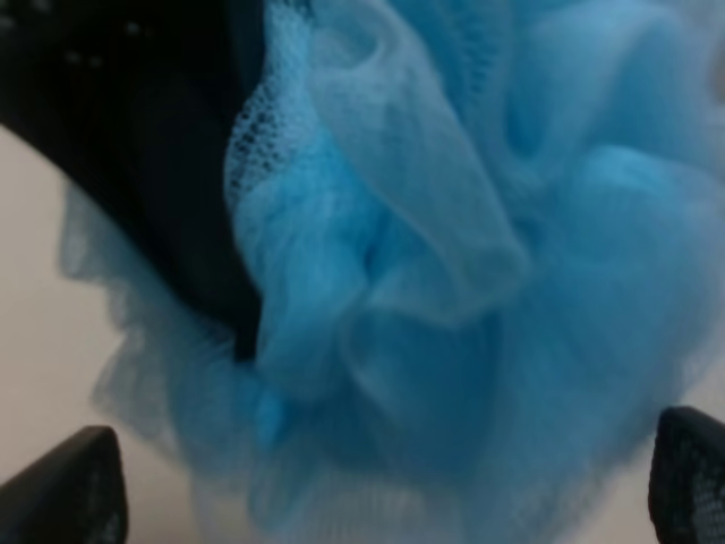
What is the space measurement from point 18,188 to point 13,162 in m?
0.022

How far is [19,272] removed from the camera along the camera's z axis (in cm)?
40.5

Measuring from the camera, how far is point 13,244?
414 millimetres

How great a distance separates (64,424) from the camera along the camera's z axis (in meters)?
0.359

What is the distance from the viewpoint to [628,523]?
36.5 centimetres

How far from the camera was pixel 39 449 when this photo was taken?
0.353 meters

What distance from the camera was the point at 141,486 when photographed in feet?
1.134

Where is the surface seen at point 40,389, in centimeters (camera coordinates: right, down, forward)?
(-17.3, 6.2, 37.1)

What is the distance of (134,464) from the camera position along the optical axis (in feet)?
1.146

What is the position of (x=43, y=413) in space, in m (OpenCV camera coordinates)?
(-0.168, 0.073, 0.364)

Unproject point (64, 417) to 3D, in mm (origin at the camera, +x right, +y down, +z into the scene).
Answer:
(-156, 75, 362)

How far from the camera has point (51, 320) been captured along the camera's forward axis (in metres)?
0.391

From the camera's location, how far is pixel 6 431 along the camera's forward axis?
0.358 meters
